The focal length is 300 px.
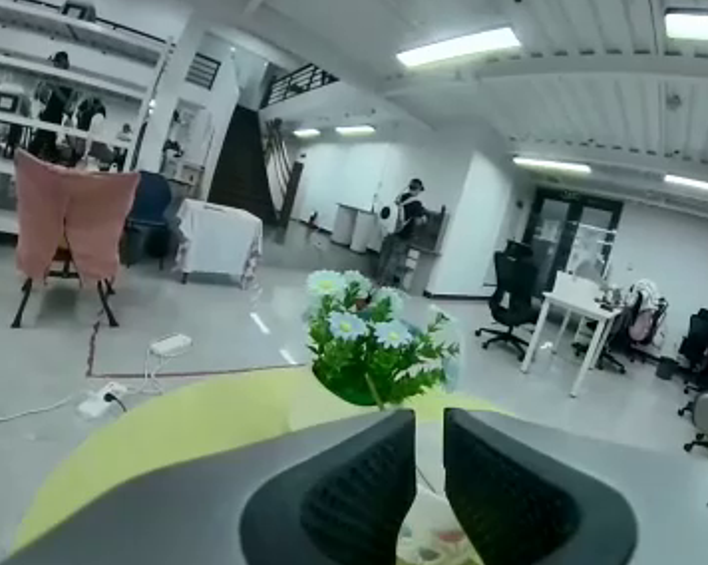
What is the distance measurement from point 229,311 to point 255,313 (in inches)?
8.32

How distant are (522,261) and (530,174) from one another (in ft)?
9.579

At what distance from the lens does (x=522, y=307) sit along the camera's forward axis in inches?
106.06

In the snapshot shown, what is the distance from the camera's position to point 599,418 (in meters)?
1.832

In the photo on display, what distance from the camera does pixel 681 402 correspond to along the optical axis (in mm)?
2118

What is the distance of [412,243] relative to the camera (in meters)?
4.596

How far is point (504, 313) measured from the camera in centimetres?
283.4

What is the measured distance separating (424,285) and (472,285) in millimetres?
1008

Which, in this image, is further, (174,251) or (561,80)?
(174,251)

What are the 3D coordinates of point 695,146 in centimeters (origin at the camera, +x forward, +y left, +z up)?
(192.3, -394.9, 164.7)

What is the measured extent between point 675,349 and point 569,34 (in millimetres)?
5133

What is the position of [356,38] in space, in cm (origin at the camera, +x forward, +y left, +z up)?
(308.8, 11.6, 294.2)

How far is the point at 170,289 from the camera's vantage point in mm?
2531

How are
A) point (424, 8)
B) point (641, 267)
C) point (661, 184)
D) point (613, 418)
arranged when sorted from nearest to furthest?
point (613, 418)
point (424, 8)
point (661, 184)
point (641, 267)

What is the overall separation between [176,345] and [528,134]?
5161 millimetres

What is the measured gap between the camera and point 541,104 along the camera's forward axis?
9.661 ft

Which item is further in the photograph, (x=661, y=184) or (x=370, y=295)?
(x=661, y=184)

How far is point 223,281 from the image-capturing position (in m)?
3.107

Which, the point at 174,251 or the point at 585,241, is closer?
the point at 174,251

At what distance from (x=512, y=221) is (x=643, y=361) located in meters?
3.392

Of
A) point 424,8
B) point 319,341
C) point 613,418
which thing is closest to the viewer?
point 319,341

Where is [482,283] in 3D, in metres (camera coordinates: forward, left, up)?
(5.105, -2.294, -0.034)

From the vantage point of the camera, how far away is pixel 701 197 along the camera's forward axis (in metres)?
2.541
